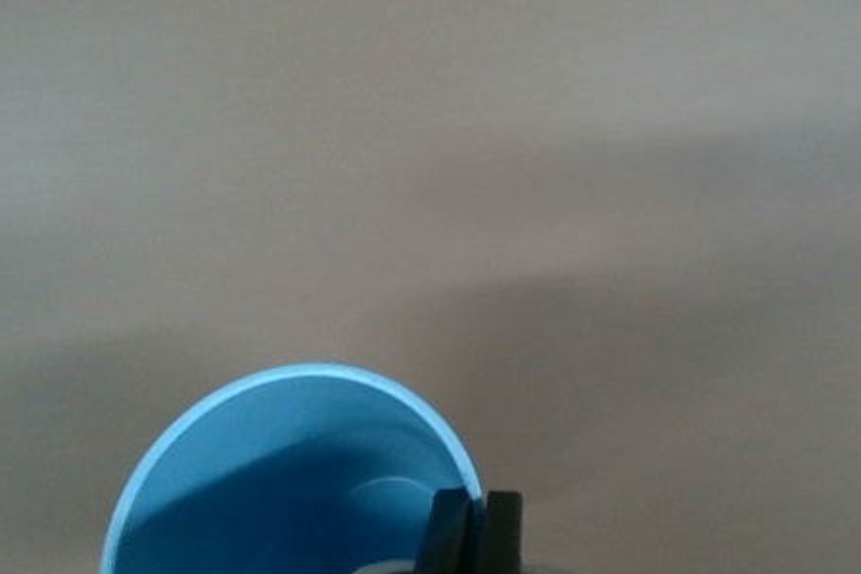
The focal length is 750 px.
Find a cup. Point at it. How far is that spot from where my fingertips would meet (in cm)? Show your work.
Where the fingertips would meet: at (477, 564), depth: about 16.4 cm
Cup: at (267, 478), depth: about 18.0 cm
Ahead = object depth - fingertip depth = 18.0 - 16.4 = 1.6 cm
Right of the fingertips: about -5.2 cm
Down from the fingertips: about -1.5 cm
Straight-line distance = sqrt(ahead^2 + right^2 + down^2) = sqrt(1.6^2 + (-5.2)^2 + (-1.5)^2) = 5.6 cm
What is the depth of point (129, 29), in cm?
27.8
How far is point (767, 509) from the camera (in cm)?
37.1
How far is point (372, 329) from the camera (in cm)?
31.5
